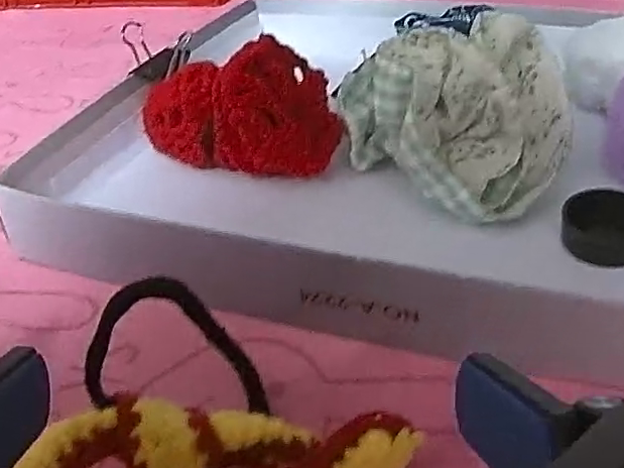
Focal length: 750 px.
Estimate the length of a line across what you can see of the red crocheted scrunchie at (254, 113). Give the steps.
Physical size ≈ 7.6 cm
Edge pixels: (162, 152), (325, 92)
Apparent size = √((325 - 162)² + (152 - 92)²) = 174 px
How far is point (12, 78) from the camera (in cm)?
48.5
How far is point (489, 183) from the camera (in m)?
0.25
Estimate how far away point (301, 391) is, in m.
0.21
